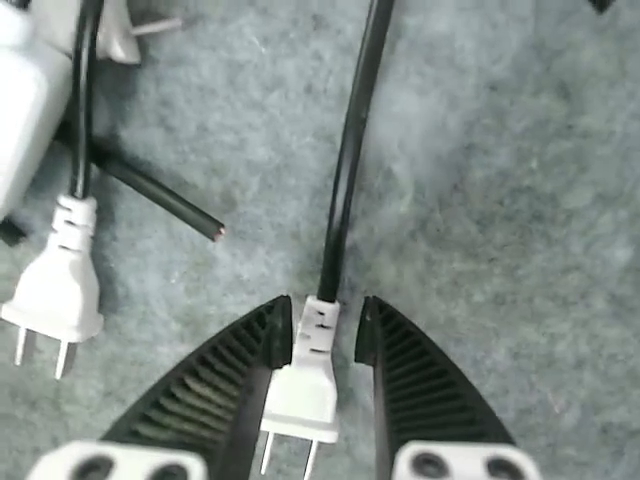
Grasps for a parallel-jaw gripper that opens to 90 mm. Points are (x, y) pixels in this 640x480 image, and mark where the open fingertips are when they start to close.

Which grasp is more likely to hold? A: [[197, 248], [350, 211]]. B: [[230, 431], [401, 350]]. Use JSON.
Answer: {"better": "B", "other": "slips"}

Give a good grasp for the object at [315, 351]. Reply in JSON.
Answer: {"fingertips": [[231, 391], [378, 370]]}

